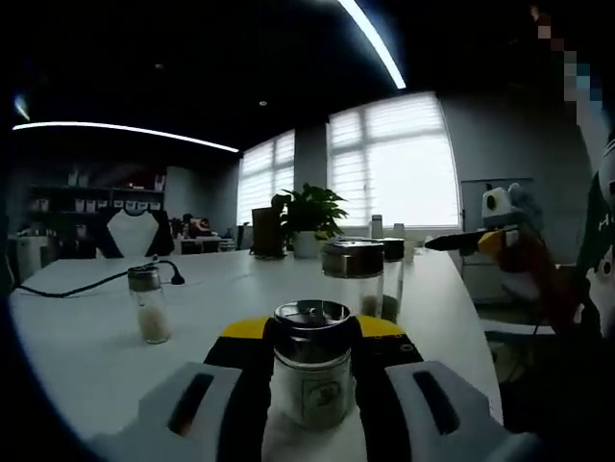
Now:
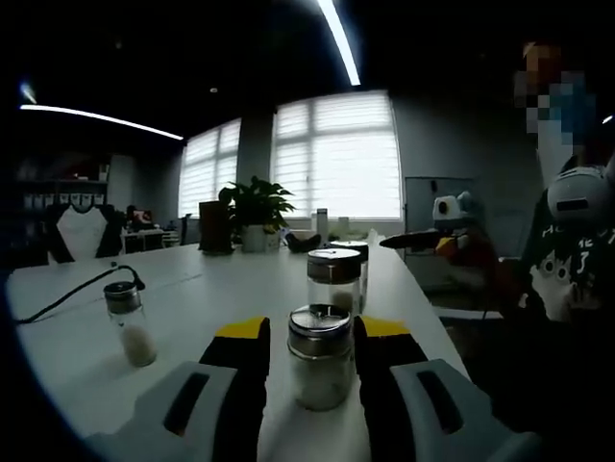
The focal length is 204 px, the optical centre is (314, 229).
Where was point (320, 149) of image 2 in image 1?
[375, 157]
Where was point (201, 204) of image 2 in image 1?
[253, 211]
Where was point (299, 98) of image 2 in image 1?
[350, 106]
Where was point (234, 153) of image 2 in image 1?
[291, 164]
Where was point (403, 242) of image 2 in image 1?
[450, 243]
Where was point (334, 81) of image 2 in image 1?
[381, 86]
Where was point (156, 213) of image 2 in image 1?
[213, 221]
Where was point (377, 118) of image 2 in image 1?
[428, 121]
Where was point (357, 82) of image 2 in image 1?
[403, 85]
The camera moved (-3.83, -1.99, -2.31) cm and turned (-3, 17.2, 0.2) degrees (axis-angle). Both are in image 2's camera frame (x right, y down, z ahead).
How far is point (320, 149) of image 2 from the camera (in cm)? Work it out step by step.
In image 1: (375, 157)
Lens distortion: small
With the camera's turn undone = (375, 157) rotated by (3, -17.2, -0.2) degrees = (312, 148)
Parallax in x = 312 - 320 = -8 px, too small to triangulate
Estimated depth ≈ 257.3 cm
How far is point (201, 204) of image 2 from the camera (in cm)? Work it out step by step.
In image 1: (253, 211)
Lens distortion: too large to triangulate
Estimated depth ≈ 93.2 cm
